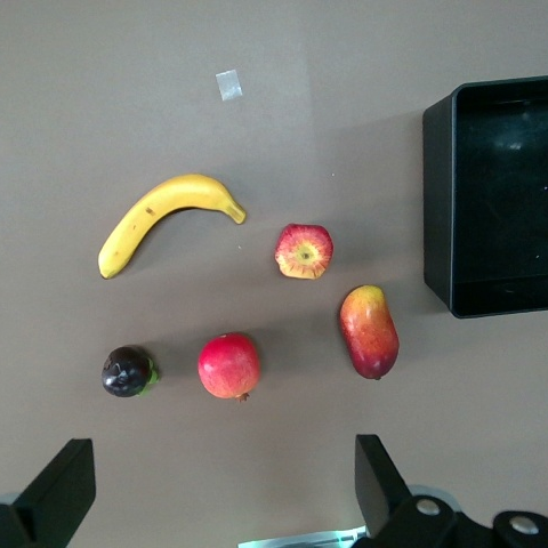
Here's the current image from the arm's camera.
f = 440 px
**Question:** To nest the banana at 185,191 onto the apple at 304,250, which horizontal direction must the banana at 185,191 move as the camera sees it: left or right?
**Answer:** right

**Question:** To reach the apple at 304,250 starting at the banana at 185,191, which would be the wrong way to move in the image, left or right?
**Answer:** left

